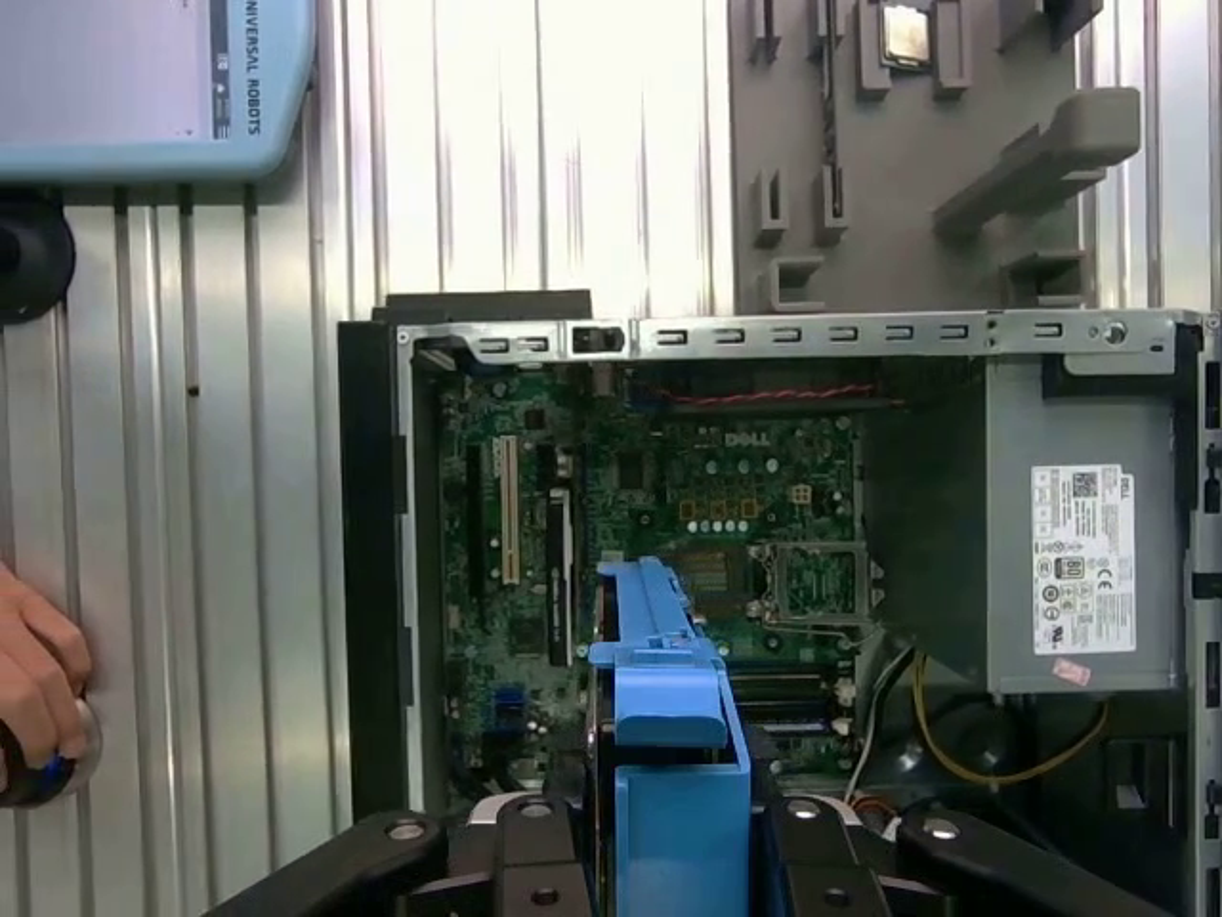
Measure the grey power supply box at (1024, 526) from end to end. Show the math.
Physical size ≈ 13.8 cm
Edge pixels: (1020, 357), (1029, 691)
Size in pixels = √((1029 - 1020)² + (691 - 357)²) = 334 px
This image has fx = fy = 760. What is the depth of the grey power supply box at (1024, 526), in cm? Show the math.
Depth = focal length · physical size / size in pixels = 760 · 13.8 / 334 = 31.4 cm
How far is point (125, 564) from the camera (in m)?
0.468
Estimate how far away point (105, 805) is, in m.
0.469
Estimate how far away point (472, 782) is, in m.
0.422
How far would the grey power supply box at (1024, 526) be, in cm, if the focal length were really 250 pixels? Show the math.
Depth = focal length · physical size / size in pixels = 250 · 13.8 / 334 = 10.3 cm
